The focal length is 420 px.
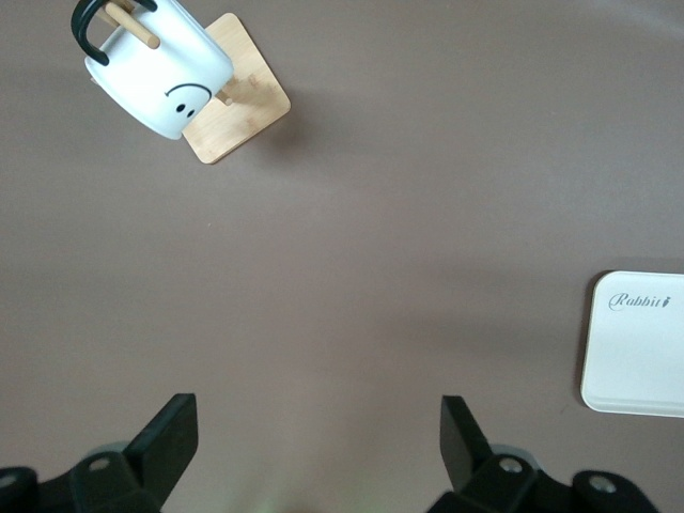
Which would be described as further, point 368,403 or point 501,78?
point 368,403

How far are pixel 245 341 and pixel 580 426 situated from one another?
54.9 cm

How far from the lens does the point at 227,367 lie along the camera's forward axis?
0.669m

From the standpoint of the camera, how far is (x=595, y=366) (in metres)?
0.632

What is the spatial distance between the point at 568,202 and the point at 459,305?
0.219 meters

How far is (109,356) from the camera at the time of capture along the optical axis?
67.7cm

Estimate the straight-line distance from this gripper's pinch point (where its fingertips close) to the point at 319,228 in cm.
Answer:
48.1

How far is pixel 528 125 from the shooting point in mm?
595

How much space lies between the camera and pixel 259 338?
0.659m

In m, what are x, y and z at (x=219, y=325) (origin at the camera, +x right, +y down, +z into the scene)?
(-0.201, 0.103, 0.660)

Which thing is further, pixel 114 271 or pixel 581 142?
pixel 114 271

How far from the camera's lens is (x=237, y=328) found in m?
0.659

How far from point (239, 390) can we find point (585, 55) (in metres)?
0.721

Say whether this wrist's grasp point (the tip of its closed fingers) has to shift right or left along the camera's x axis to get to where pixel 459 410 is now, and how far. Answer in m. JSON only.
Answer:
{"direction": "right", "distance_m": 0.047}

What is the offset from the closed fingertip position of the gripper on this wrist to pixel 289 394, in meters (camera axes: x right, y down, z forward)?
(-0.081, 0.154, 0.505)

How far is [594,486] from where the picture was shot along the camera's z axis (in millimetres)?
95

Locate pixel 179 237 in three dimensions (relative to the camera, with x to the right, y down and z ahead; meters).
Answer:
(-0.260, -0.036, 0.645)

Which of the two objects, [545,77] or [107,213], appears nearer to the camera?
[545,77]

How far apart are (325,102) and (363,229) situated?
0.639ft

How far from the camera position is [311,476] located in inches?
27.00

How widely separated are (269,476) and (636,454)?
0.591 meters

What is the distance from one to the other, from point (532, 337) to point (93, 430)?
73.8 cm

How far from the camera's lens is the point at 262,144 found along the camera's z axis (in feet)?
2.030

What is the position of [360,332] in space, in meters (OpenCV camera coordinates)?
(0.024, 0.112, 0.649)

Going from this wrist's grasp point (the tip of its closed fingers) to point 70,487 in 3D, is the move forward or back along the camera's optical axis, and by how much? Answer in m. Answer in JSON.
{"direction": "back", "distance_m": 0.066}
